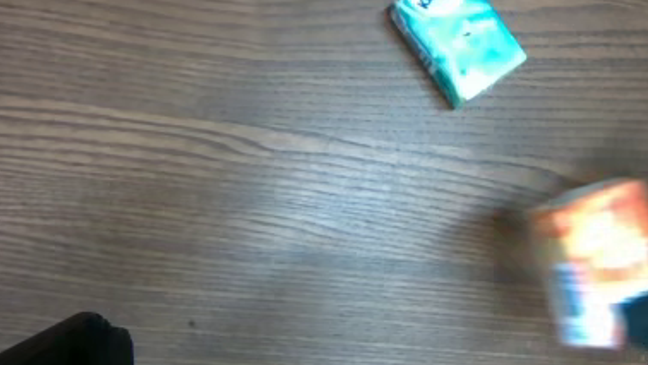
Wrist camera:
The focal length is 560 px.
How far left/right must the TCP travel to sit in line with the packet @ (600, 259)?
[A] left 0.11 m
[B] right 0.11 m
B
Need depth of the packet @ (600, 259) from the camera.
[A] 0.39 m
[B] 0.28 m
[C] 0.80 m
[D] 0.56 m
B
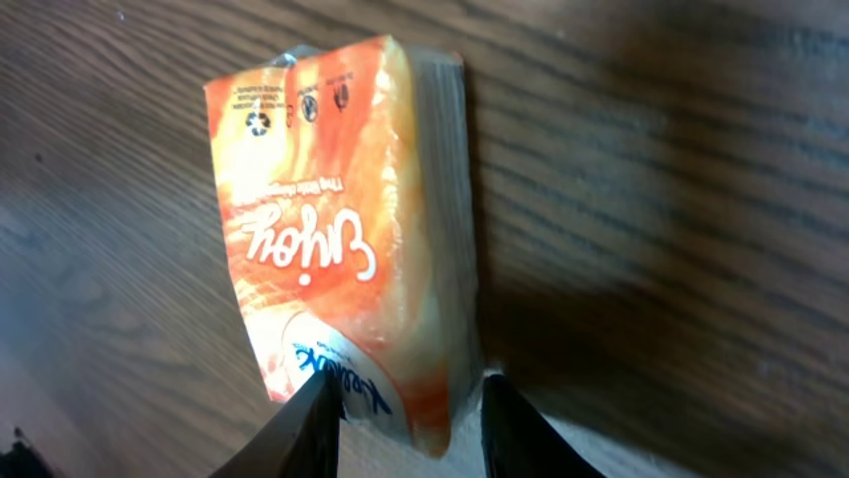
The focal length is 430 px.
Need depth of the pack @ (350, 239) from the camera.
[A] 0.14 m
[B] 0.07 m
B
